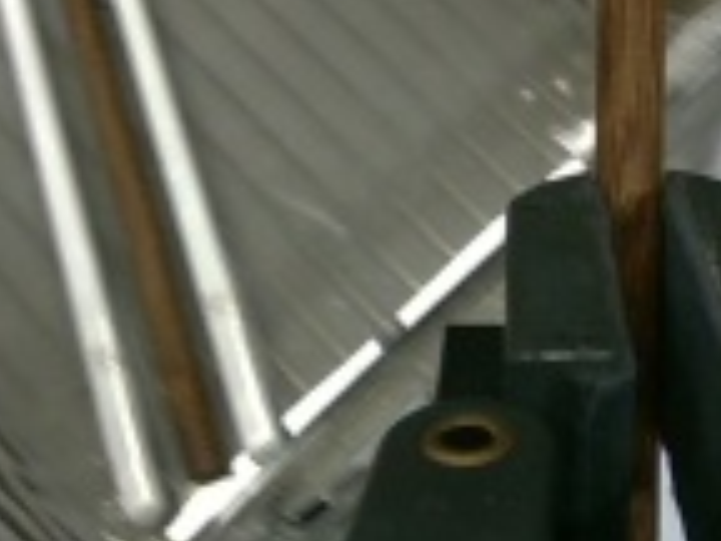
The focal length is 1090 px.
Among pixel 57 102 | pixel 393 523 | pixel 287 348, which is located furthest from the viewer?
pixel 57 102

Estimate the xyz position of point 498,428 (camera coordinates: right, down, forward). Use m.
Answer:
(0.009, 0.010, 0.070)

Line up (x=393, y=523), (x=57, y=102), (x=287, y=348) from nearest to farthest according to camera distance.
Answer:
(x=393, y=523)
(x=287, y=348)
(x=57, y=102)

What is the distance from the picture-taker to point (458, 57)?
24.6 cm

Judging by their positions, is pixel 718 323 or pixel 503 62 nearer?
pixel 718 323

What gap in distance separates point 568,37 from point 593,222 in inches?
6.54

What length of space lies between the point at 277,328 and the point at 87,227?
46 millimetres

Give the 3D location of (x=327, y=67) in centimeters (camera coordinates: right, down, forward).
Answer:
(-0.7, -4.6, 24.9)

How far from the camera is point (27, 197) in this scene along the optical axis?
24.9 centimetres

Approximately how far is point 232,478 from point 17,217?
76 millimetres

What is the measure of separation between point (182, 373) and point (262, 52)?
2.98 inches

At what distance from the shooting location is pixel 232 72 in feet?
0.828

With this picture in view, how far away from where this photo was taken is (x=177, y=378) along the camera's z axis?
22.6 centimetres

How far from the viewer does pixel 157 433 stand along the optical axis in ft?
0.751

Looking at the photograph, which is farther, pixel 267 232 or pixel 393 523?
pixel 267 232

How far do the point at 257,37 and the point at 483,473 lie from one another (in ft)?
0.659

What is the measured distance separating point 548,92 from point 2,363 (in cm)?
12.8

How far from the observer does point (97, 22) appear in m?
0.258

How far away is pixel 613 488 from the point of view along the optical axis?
7.3 cm

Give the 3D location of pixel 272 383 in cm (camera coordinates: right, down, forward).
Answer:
(-1.7, 2.3, 22.9)

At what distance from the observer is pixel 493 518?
0.207ft

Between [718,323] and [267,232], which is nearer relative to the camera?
[718,323]

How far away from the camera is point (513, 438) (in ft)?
0.226
